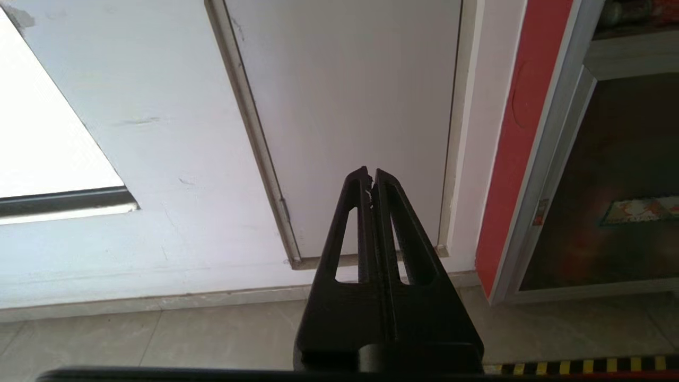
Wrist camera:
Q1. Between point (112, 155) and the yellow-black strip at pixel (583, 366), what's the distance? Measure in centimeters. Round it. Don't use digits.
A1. One hundred fifty-four centimetres

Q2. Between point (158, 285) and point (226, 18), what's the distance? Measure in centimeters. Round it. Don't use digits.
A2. One hundred seven centimetres

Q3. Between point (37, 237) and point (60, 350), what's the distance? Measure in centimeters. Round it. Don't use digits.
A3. Fifty centimetres

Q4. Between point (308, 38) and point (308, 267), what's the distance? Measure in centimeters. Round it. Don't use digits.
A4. Eighty centimetres

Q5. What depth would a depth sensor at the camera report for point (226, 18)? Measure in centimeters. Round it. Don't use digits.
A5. Seventy-four centimetres

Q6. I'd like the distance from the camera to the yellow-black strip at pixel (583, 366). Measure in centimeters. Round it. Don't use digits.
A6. One hundred eight centimetres

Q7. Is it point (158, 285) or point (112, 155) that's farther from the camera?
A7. Point (158, 285)

